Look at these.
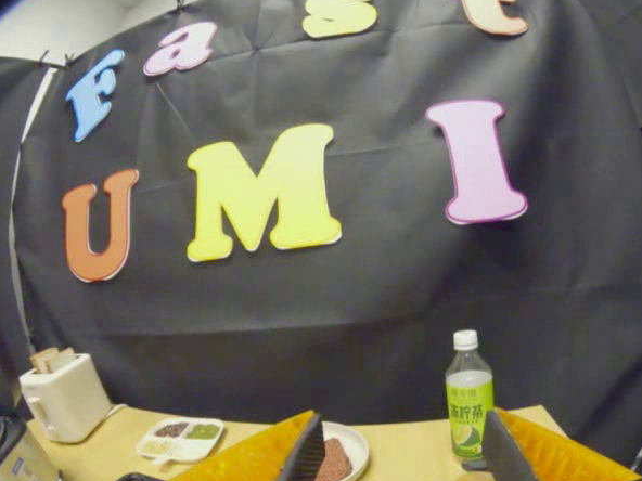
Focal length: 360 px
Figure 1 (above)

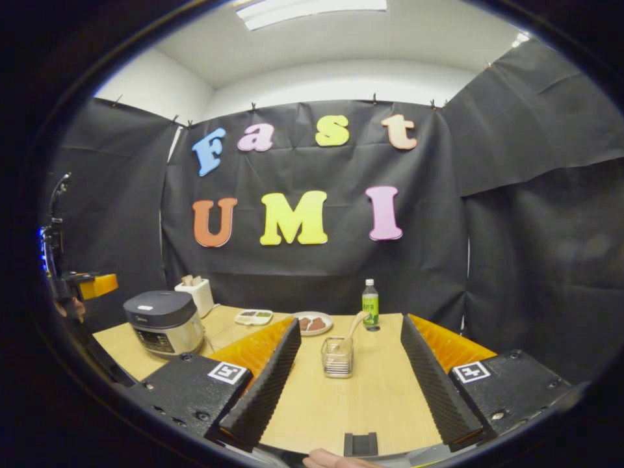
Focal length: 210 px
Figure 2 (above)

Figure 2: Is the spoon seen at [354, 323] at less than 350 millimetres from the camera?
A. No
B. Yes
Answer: A
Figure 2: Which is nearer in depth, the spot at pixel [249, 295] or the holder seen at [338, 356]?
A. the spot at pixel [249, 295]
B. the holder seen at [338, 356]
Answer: B
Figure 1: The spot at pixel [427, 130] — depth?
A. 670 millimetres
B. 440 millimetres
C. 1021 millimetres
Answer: A
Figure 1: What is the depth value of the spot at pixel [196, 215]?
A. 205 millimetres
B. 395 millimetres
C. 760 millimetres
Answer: C
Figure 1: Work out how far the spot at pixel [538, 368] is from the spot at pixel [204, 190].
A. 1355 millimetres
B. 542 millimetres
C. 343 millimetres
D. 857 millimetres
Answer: D
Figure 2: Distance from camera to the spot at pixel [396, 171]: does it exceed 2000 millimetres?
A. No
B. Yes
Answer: A
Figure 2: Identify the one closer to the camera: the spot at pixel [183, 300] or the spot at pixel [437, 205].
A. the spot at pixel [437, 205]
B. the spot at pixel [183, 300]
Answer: B
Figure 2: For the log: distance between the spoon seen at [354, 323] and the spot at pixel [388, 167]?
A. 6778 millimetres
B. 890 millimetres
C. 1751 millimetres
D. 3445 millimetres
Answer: B
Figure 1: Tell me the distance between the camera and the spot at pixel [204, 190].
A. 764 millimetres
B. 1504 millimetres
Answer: A
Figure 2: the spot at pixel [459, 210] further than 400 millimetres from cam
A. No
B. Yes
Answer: B
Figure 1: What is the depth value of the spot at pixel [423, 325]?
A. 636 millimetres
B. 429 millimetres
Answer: A
